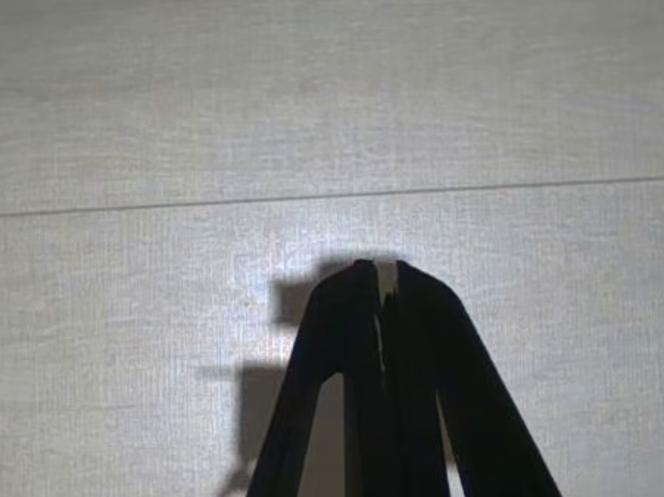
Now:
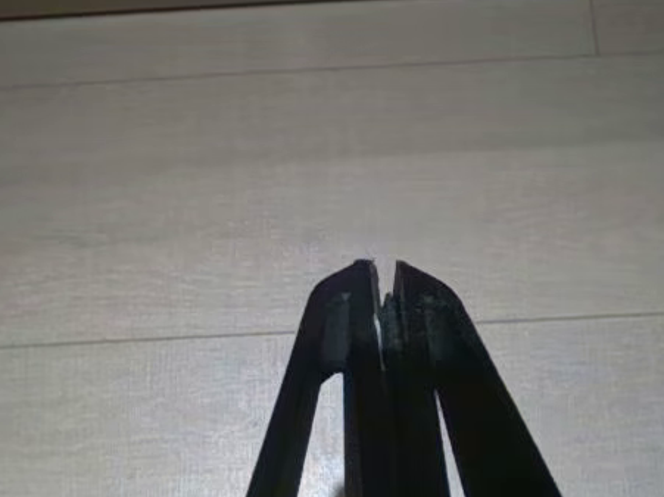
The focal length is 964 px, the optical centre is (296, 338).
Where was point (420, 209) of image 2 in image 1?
[436, 51]
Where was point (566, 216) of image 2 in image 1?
[605, 60]
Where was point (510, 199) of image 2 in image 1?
[541, 38]
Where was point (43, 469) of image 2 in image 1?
[13, 356]
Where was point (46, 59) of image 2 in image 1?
out of view
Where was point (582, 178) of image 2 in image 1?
[627, 12]
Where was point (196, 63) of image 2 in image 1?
out of view
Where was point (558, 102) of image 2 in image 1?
out of view
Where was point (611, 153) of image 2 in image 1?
out of view
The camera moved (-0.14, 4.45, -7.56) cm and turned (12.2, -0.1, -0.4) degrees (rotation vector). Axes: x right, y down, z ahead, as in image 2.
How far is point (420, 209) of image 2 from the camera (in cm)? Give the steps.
Match in image 1: (436, 51)
Lens distortion: small
With the camera's turn undone = (436, 51) rotated by (-12.2, 0.1, 0.4) degrees = (433, 265)
Disparity in y = 265 - 209 = 56 px
Pixels from centre = 265 - 338 = -73 px
Depth = (focal length * move down - pixels from centre * move ahead) / disparity = (964 * 4.45 - (-73) * (-7.56)) / 56 = (4289.8 - 551.88) / 56 = 3737.92 / 56 = 66.7 cm
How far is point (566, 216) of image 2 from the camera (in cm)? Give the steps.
Match in image 1: (605, 60)
Lens distortion: small
With the camera's turn undone = (605, 60) rotated by (-12.2, 0.1, 0.4) degrees = (597, 274)
Disparity in y = 274 - 216 = 58 px
Pixels from centre = 274 - 338 = -64 px
Depth = (focal length * move down - pixels from centre * move ahead) / disparity = (964 * 4.45 - (-64) * (-7.56)) / 58 = (4289.8 - 483.84) / 58 = 3805.96 / 58 = 65.6 cm
